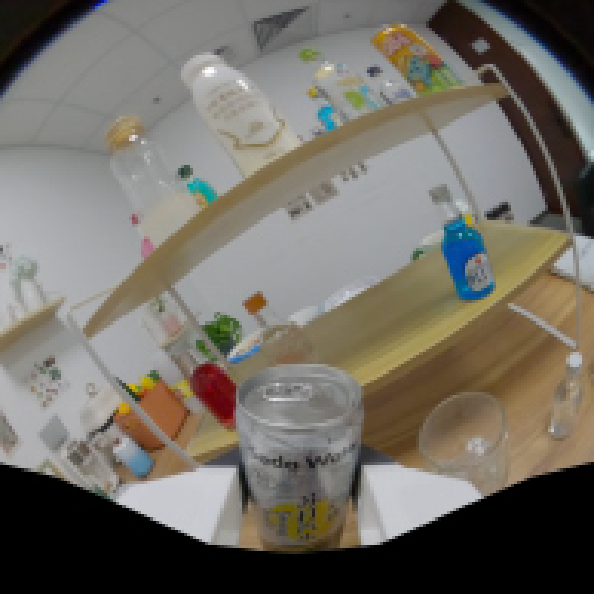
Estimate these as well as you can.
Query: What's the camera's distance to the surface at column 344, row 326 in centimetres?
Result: The distance between the camera and the surface at column 344, row 326 comes out to 30.9 centimetres.
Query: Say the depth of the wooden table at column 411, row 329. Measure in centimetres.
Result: From the lens, the wooden table at column 411, row 329 is about 21.9 centimetres away.
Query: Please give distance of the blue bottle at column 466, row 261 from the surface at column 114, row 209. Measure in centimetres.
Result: The distance of the blue bottle at column 466, row 261 from the surface at column 114, row 209 is about 198.0 centimetres.
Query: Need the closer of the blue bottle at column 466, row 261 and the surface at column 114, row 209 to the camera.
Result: Between the blue bottle at column 466, row 261 and the surface at column 114, row 209, the one more in the foreground is the blue bottle at column 466, row 261.
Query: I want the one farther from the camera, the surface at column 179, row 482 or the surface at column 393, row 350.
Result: Comparing the surface at column 393, row 350 and the surface at column 179, row 482, the more distant object is the surface at column 393, row 350.
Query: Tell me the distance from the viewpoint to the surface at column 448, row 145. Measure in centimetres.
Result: Relative to the camera, the surface at column 448, row 145 sits at a depth of 170.5 centimetres.
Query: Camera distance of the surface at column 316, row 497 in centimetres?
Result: Measured from the camera, the surface at column 316, row 497 is 8.4 centimetres away.
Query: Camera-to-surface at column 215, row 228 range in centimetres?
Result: Judging by eye, the surface at column 215, row 228 is 19.2 centimetres from the camera.
